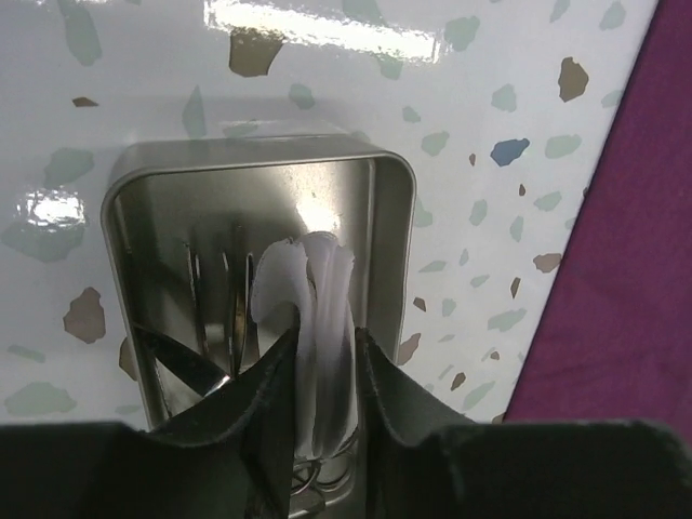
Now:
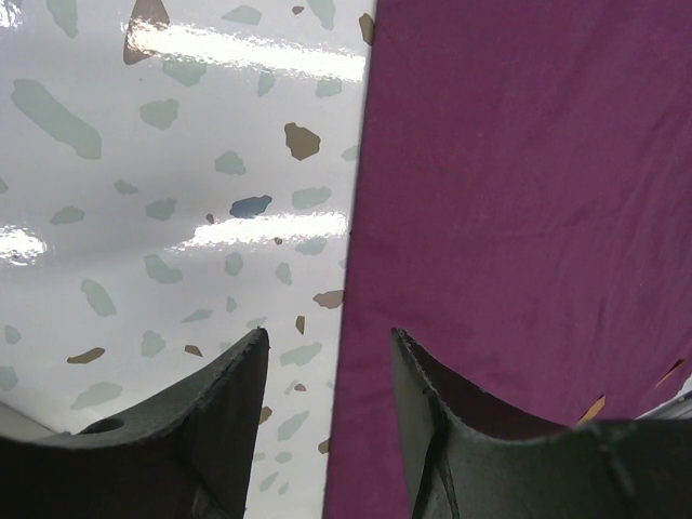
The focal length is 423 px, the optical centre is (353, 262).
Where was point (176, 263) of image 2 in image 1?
[431, 205]
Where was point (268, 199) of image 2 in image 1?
[526, 143]
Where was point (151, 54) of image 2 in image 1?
out of view
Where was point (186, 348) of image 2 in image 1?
[415, 301]
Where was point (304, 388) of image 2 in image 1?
[498, 357]
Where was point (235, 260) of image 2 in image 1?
[481, 208]
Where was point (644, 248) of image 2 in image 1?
out of view
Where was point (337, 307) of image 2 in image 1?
[550, 272]
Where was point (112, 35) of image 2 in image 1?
out of view
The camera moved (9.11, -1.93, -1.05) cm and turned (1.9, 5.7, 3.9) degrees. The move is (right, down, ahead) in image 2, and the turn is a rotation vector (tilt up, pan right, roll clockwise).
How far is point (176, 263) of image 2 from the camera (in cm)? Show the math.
Same point in image 1: (431, 205)
Lens distortion: small
Corrected for the turn = (431, 205) rotated by (-1.9, -5.7, -3.9) degrees = (384, 216)
Disparity in x = 384 - 176 = 208 px
Pixels from centre = 384 - 353 = 31 px
Depth = (focal length * move right - pixels from centre * move ahead) / disparity = (423 * 9.11 - 31 * (-1.05)) / 208 = (3853.53 - (-32.55)) / 208 = 3886.08 / 208 = 18.7 cm
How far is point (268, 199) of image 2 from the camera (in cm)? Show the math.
Same point in image 1: (526, 143)
Lens distortion: small
Corrected for the turn = (526, 143) rotated by (-1.9, -5.7, -3.9) degrees = (470, 152)
Disparity in x = 470 - 268 = 202 px
Pixels from centre = 470 - 353 = 117 px
Depth = (focal length * move right - pixels from centre * move ahead) / disparity = (423 * 9.11 - 117 * (-1.05)) / 202 = (3853.53 - (-122.85)) / 202 = 3976.38 / 202 = 19.7 cm
